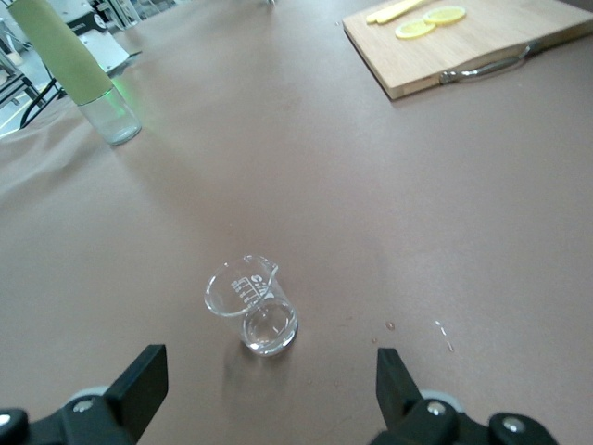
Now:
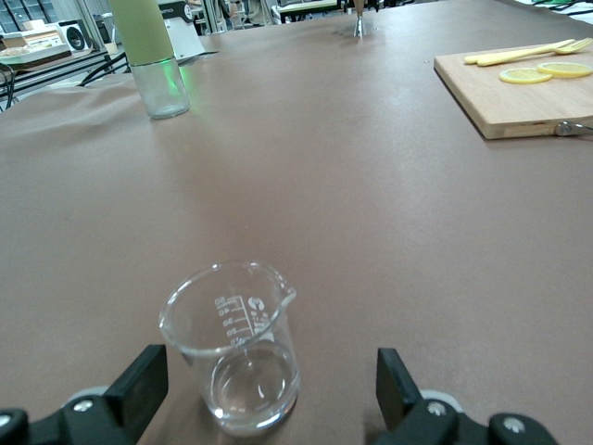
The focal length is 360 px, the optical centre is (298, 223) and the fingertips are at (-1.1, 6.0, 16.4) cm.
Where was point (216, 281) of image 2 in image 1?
[229, 272]
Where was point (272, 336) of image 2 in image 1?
[272, 294]
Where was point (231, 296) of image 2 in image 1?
[240, 278]
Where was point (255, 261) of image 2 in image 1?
[249, 254]
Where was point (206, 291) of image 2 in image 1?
[225, 280]
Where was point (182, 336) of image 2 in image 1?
[220, 308]
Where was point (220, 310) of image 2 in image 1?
[236, 288]
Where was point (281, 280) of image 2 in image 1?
[267, 261]
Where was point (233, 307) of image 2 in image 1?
[243, 284]
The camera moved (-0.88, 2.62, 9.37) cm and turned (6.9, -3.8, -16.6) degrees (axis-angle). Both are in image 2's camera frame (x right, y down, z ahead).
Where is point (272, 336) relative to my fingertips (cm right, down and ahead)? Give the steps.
In image 1: (272, 294)
Lens distortion: small
With the camera's turn undone = (272, 294) rotated by (-6.9, 3.8, 16.6) degrees = (269, 332)
Shift in y = 332 - 336 = -4 px, too small to triangulate
Depth ~ 18.8 cm
Right of the camera = (x - centre x) * depth / focal length = (272 - 298) * 18.8 / 360 = -1.4 cm
Down from the camera = (y - centre y) * depth / focal length = (336 - 223) * 18.8 / 360 = 5.9 cm
From the fingertips = (right, down, depth) - fingertips = (-1.4, 5.9, 18.8) - (-1.1, 6.0, 16.4) = (-0.3, -0.1, 2.4) cm
Would the fingertips close on that exact spot? no
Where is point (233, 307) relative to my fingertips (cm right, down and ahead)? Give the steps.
In image 1: (243, 284)
Lens distortion: small, but the point shifts too little to triangulate reliably
Depth ~ 18.1 cm
Right of the camera = (x - centre x) * depth / focal length = (233 - 298) * 18.1 / 360 = -3.3 cm
Down from the camera = (y - centre y) * depth / focal length = (307 - 223) * 18.1 / 360 = 4.2 cm
From the fingertips = (right, down, depth) - fingertips = (-3.3, 4.2, 18.1) - (-1.1, 6.0, 16.4) = (-2.2, -1.8, 1.7) cm
Would the fingertips close on that exact spot? no
